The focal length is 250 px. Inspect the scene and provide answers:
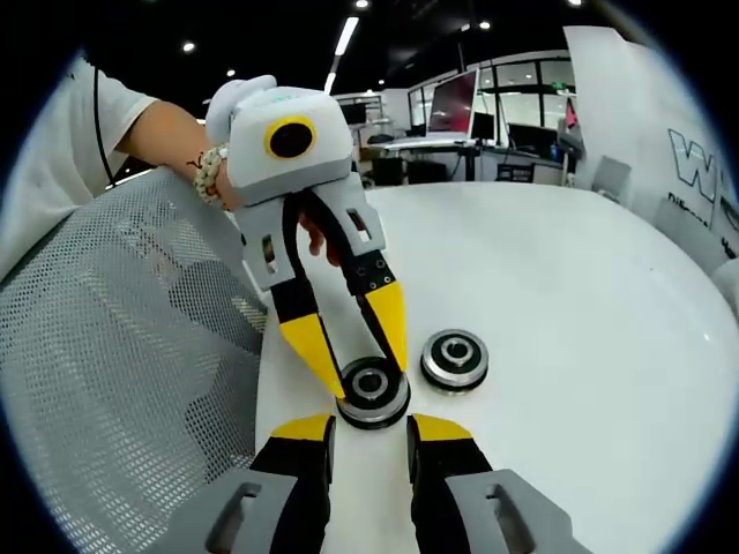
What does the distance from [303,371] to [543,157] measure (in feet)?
8.67

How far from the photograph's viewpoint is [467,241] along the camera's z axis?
286 mm

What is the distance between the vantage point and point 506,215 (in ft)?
1.18

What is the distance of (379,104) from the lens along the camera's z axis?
13.738 ft

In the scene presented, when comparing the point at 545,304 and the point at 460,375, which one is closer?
the point at 460,375

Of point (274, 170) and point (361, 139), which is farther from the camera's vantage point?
point (361, 139)

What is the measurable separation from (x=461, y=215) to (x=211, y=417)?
0.41 meters

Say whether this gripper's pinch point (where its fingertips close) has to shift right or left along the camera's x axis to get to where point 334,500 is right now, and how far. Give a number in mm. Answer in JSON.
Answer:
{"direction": "left", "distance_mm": 23}

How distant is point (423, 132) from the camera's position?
170.60 inches

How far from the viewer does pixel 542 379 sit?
128mm

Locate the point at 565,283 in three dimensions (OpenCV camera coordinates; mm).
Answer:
(208, -14, 203)

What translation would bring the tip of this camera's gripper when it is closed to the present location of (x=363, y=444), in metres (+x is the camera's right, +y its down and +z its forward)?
(-0.009, 0.019, -0.011)

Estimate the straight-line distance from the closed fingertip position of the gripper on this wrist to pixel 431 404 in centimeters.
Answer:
3.1

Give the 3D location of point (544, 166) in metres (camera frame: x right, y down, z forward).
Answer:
(1.574, -1.185, 1.584)

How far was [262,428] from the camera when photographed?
0.12 m

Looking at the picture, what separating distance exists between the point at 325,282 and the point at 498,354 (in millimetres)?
171

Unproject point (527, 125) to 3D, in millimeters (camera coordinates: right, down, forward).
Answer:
(2015, -2227, 2103)

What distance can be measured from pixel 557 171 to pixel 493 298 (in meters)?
2.45

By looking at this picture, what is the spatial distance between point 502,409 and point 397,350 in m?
0.07

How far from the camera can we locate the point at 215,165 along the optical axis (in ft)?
0.50

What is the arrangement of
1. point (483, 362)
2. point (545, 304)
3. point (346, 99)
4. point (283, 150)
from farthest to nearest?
point (346, 99) > point (545, 304) > point (483, 362) > point (283, 150)

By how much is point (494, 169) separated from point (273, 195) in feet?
6.90

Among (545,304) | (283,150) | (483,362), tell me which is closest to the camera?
(283,150)

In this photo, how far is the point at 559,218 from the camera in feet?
1.16

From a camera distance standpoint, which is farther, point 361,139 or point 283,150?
point 361,139

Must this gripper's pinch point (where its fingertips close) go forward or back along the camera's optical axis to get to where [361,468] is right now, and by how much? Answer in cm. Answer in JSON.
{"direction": "back", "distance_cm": 2.1}

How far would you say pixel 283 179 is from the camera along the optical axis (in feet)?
0.40
